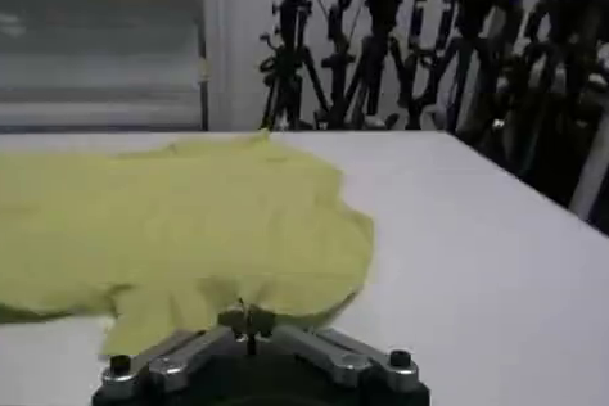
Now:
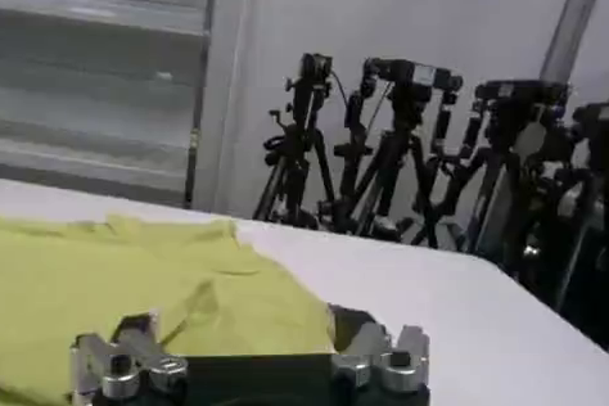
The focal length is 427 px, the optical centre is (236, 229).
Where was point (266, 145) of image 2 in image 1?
[262, 68]
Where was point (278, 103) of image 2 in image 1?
[266, 28]
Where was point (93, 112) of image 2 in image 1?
[98, 64]
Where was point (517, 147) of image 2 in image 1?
[484, 32]
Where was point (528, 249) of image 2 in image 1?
[497, 123]
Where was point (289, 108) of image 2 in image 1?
[277, 30]
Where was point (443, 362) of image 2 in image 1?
[407, 192]
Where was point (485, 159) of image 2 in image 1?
[456, 48]
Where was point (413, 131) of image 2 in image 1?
[390, 33]
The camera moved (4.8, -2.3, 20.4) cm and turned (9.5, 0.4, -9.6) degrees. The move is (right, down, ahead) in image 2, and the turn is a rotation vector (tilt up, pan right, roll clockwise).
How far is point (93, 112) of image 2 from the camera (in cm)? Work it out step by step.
Same point in image 1: (98, 64)
Lens distortion: small
Corrected for the turn = (98, 64) rotated by (-9.5, -0.4, 9.6) degrees = (124, 121)
Shift in x = 124 − 93 = 31 px
Pixels from centre = 124 − 236 = -112 px
Depth = (focal length × move right − pixels from centre × move ahead) ÷ shift = (427 × 4.8 − (-112) × 20.4) ÷ 31 = (2049.6 − (-2284.8)) ÷ 31 = 4334.4 ÷ 31 = 139.8 cm
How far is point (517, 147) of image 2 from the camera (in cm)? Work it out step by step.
Same point in image 1: (484, 32)
Lens distortion: small
Corrected for the turn = (484, 32) rotated by (-9.5, -0.4, 9.6) degrees = (489, 153)
Shift in x = 489 − 517 = -28 px
Pixels from centre = 489 − 236 = 253 px
Depth = (focal length × move right − pixels from centre × move ahead) ÷ shift = (427 × 4.8 − 253 × 20.4) ÷ (-28) = (2049.6 − 5161.2) ÷ (-28) = -3111.6 ÷ (-28) = 111.1 cm
